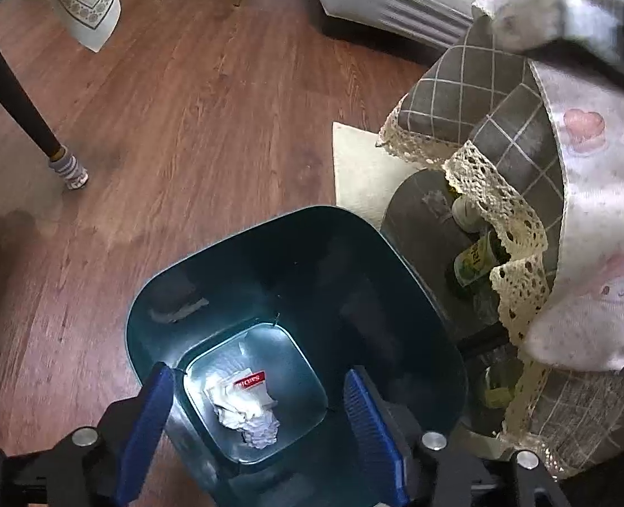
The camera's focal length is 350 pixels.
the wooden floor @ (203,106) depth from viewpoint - 0.693 meters
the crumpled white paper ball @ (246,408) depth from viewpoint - 0.430 meters
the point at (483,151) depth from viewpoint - 0.232 meters
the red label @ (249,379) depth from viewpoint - 0.436 meters
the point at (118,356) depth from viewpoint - 0.427 meters
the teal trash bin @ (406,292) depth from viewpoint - 0.295 meters
